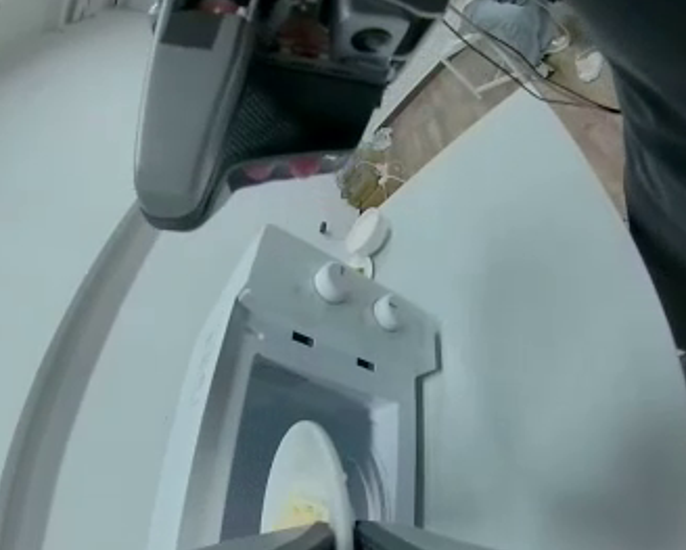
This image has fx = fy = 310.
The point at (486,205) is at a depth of 44.1cm.
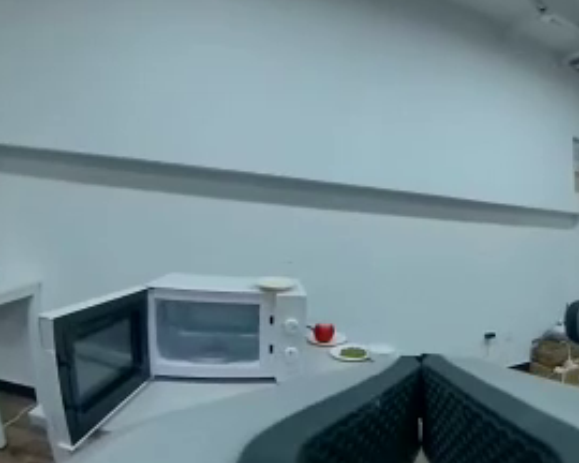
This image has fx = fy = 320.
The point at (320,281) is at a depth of 211.3cm.
